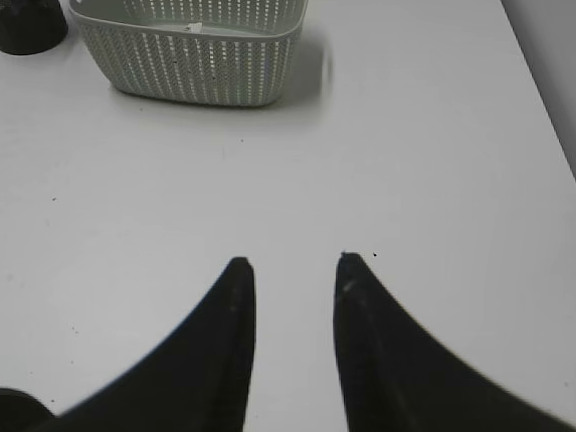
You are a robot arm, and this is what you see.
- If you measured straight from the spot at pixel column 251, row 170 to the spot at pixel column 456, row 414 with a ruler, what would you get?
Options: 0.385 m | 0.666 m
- 0.385 m
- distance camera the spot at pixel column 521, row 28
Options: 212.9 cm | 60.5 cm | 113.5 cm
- 60.5 cm
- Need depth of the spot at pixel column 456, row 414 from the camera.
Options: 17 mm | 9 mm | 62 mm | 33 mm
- 62 mm
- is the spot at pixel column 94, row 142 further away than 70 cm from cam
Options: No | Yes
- No
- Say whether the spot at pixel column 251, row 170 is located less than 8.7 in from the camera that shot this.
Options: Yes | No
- No
